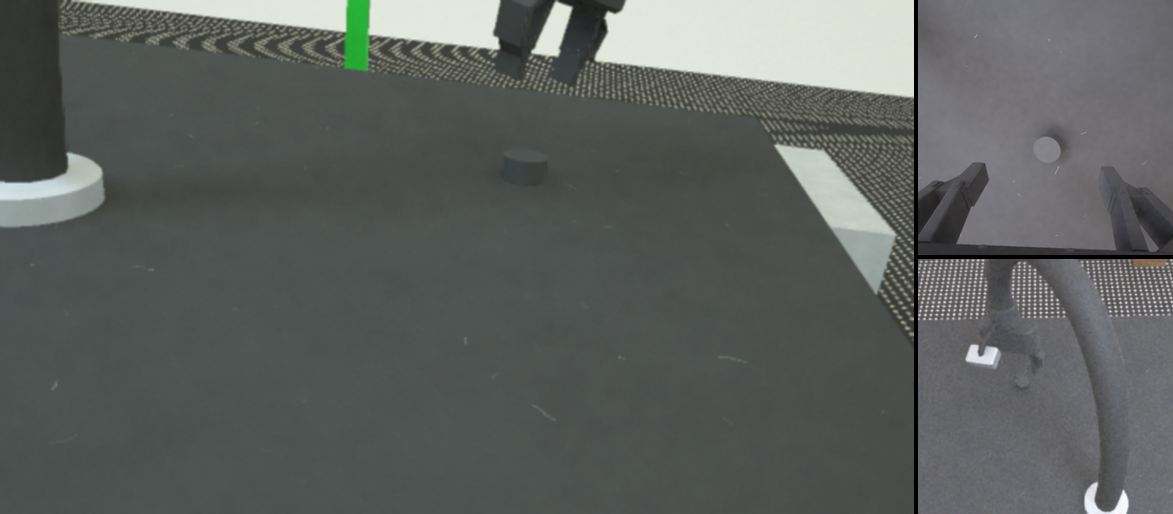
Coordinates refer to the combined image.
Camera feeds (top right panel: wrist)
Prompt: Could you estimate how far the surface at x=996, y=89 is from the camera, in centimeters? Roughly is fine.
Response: 20 centimeters

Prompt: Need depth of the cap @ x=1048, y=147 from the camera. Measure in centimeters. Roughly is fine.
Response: 18 centimeters

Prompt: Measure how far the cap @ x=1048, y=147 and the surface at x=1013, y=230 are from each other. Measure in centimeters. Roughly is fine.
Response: 19 centimeters

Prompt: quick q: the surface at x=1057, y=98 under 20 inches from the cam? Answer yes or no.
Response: yes

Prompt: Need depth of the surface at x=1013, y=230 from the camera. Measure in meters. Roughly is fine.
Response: 0.26 meters

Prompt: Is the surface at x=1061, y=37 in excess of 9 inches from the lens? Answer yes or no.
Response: no

